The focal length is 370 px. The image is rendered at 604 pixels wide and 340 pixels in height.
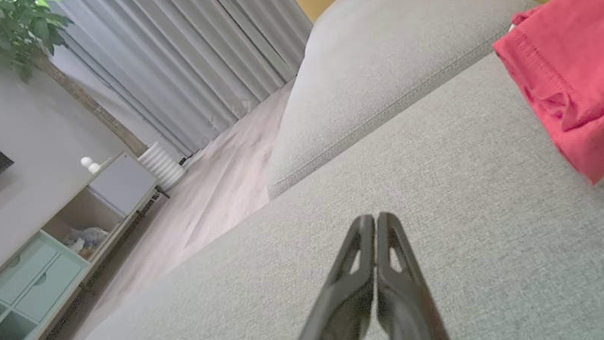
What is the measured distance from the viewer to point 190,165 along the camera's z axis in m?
3.665

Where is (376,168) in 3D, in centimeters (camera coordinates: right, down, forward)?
(6.6, -0.2, 32.4)

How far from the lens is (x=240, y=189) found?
205.6cm

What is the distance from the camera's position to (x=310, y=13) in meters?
2.751

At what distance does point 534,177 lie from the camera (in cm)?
18.8

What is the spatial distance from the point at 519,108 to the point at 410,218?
11.3 cm

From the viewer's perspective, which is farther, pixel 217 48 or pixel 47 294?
pixel 217 48

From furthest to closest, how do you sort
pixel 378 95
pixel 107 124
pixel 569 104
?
pixel 107 124 → pixel 378 95 → pixel 569 104

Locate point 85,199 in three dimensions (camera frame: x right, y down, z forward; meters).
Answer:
(-1.390, 0.202, 2.677)

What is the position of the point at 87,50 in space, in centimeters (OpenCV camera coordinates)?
(-191.2, -107.8, 380.1)

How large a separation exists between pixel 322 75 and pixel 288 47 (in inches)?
114.56

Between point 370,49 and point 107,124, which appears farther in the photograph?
point 107,124

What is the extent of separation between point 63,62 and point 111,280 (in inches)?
88.53

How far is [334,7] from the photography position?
221.3cm

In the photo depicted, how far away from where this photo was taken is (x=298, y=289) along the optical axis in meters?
0.265

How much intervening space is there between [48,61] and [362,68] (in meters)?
3.203

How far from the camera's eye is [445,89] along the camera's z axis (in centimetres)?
37.6

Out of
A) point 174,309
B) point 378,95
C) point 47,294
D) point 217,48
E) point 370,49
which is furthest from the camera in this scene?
point 217,48

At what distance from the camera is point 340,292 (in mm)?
76

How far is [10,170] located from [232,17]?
2.051 metres

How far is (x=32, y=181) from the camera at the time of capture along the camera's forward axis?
2.767 m

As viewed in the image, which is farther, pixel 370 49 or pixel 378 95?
pixel 370 49

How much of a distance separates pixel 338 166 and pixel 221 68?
3.595 metres
